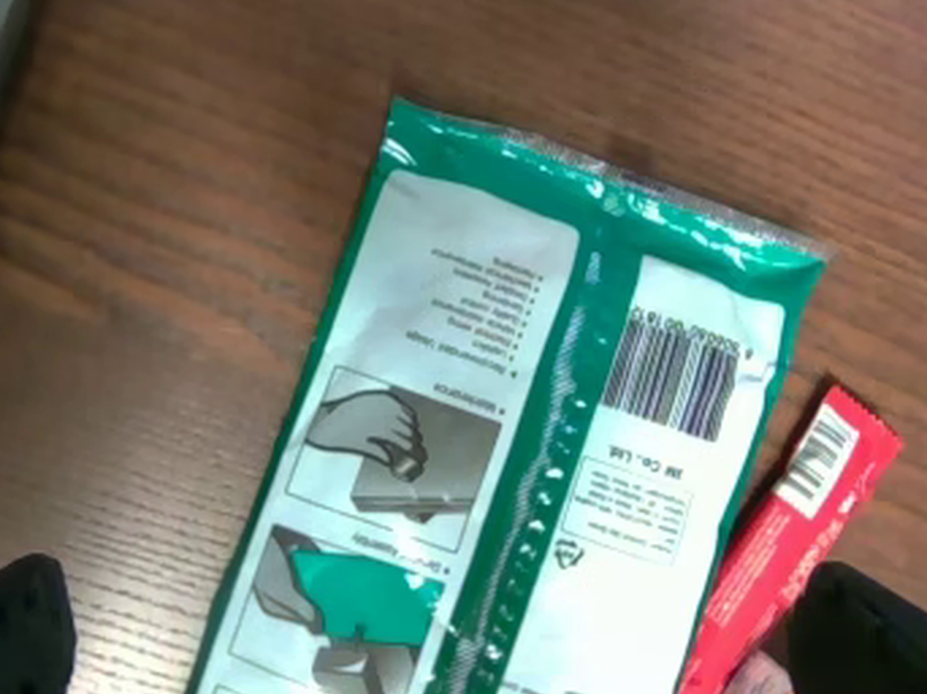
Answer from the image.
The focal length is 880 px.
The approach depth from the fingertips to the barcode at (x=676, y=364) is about 153 mm.
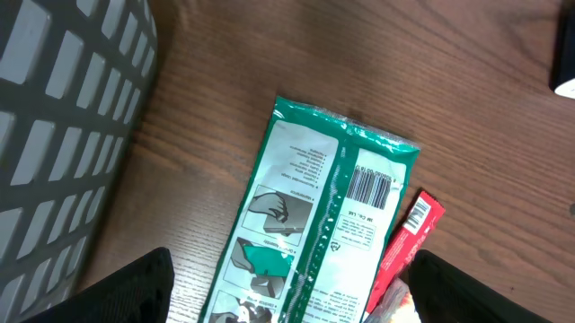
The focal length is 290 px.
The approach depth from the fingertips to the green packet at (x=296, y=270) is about 111 mm.
